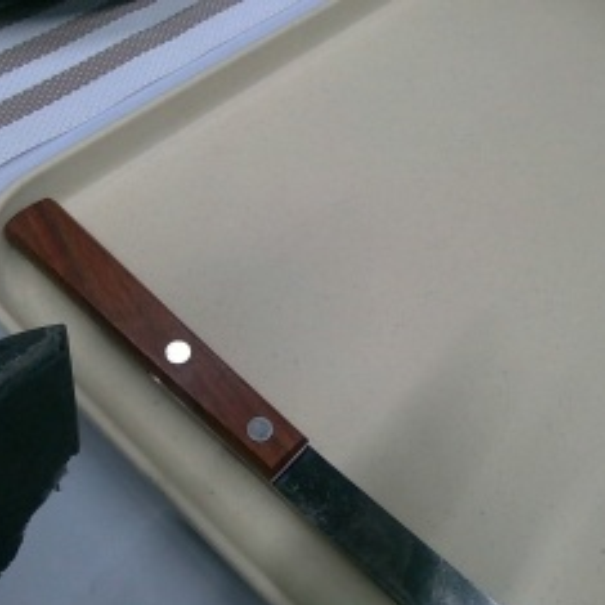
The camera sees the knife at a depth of 0.122 metres.
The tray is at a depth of 0.191 metres.
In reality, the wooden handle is 0.013 metres wide.
